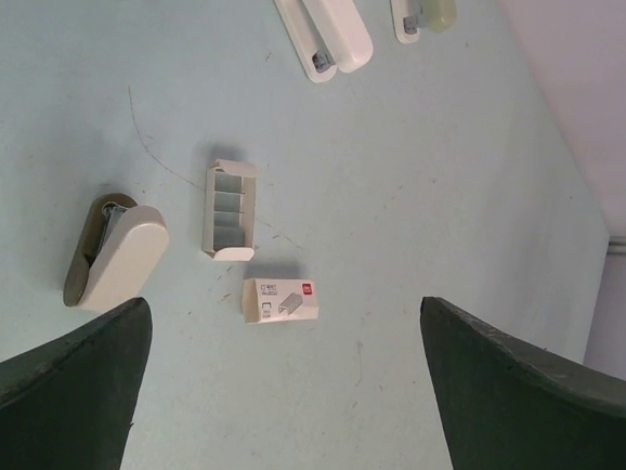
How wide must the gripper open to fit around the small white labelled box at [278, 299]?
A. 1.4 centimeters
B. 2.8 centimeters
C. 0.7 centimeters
B.
